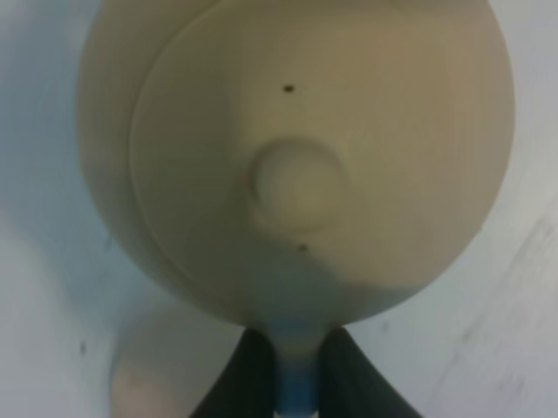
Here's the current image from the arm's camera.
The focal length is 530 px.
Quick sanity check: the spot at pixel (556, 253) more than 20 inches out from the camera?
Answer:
Nope.
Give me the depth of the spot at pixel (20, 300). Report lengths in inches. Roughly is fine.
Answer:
The spot at pixel (20, 300) sits 11 inches from the camera.
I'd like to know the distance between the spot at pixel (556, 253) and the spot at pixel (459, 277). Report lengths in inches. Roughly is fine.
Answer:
Straight-line distance, the spot at pixel (556, 253) to the spot at pixel (459, 277): 2 inches.
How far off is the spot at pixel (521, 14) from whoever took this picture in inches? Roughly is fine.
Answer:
The distance between the camera and the spot at pixel (521, 14) comes out to 9 inches.
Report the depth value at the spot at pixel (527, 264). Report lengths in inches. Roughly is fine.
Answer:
Relative to the camera, the spot at pixel (527, 264) sits at a depth of 10 inches.
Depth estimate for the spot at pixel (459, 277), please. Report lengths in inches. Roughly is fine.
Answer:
In this image, the depth of the spot at pixel (459, 277) is roughly 10 inches.
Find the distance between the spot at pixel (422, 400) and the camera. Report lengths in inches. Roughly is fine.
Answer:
The camera is separated from the spot at pixel (422, 400) by 11 inches.
